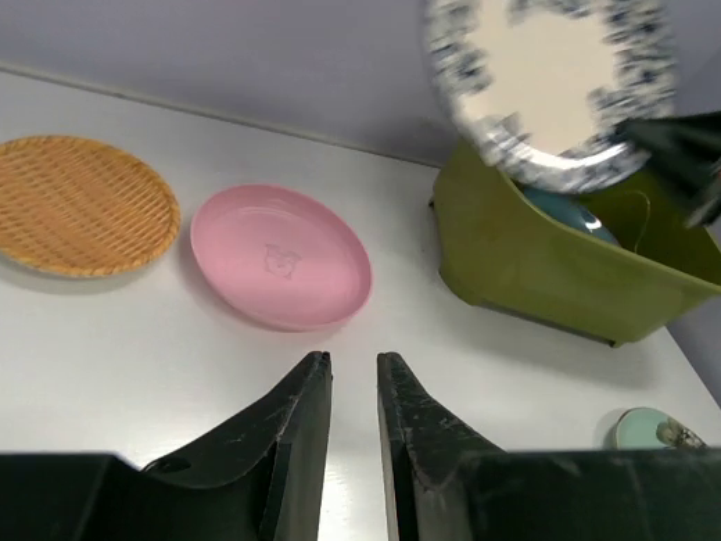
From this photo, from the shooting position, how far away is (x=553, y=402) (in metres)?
0.630

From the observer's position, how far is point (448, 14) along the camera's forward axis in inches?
14.64

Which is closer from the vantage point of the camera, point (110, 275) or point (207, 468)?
point (207, 468)

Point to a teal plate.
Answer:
(566, 212)

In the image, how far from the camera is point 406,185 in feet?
2.643

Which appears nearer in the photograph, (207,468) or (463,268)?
(207,468)

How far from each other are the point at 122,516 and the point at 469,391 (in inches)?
22.56

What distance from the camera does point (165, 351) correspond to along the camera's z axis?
1.515 feet

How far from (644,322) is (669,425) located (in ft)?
0.446

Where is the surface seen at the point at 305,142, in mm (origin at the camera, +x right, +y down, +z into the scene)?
(-75, -177, 764)

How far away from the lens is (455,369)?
59.6 cm

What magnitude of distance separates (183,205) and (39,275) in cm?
16.6

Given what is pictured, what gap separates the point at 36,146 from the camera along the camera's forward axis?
52.6cm

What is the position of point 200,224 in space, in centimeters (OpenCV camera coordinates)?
(-16.1, -4.6, 55.3)

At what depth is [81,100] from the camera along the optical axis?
24.54 inches

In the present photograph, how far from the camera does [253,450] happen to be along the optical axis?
79mm

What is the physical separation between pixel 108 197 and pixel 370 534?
1.299 feet

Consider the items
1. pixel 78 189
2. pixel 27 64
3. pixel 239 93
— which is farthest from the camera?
pixel 239 93
